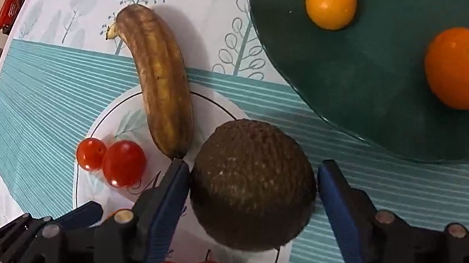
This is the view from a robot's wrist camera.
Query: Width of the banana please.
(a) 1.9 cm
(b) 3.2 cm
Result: b
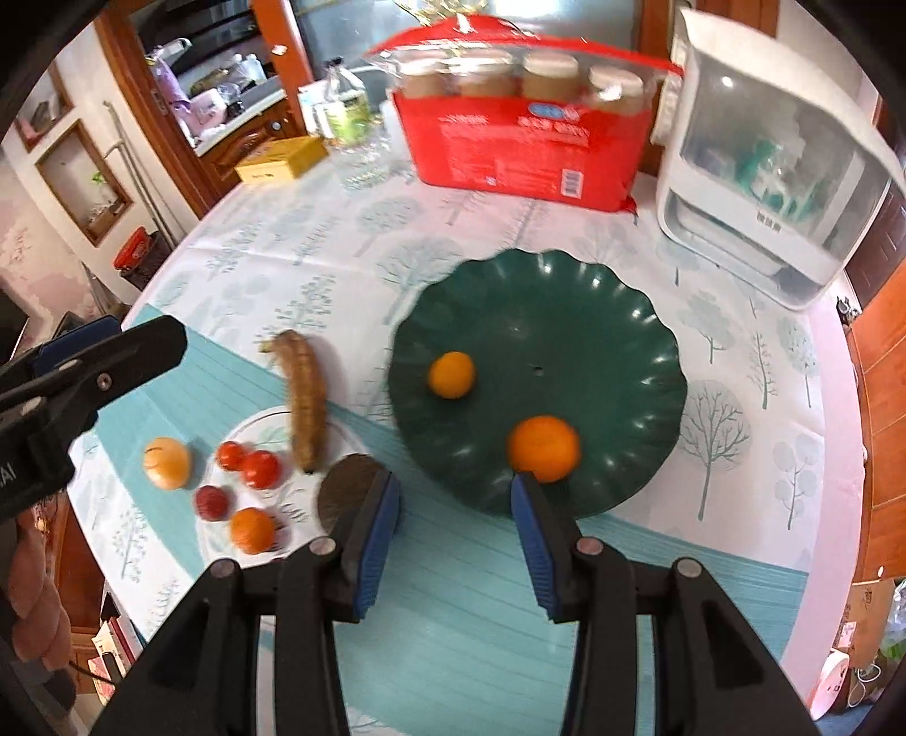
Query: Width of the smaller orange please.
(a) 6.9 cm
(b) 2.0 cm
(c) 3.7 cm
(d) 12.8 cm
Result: c
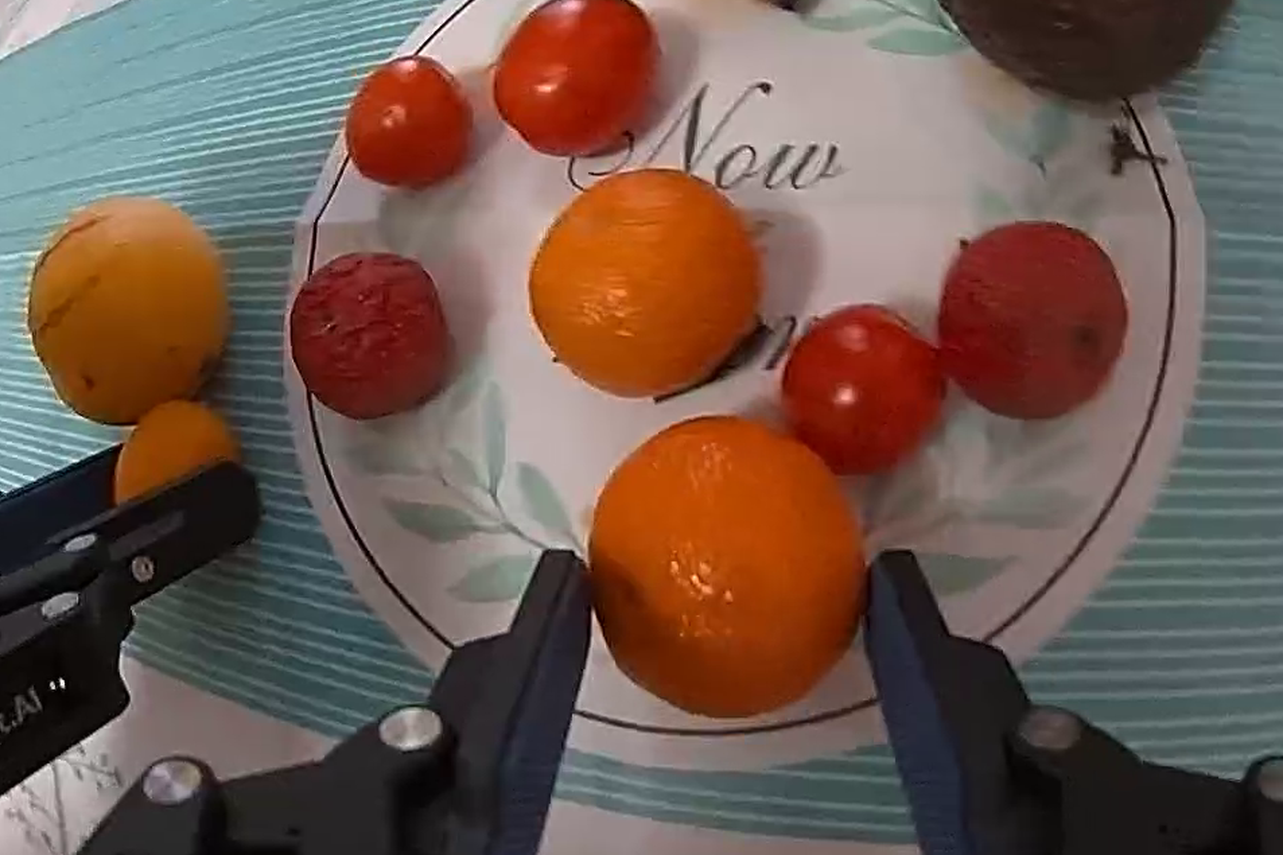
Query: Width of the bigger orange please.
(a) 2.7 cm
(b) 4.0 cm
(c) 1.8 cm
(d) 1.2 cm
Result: b
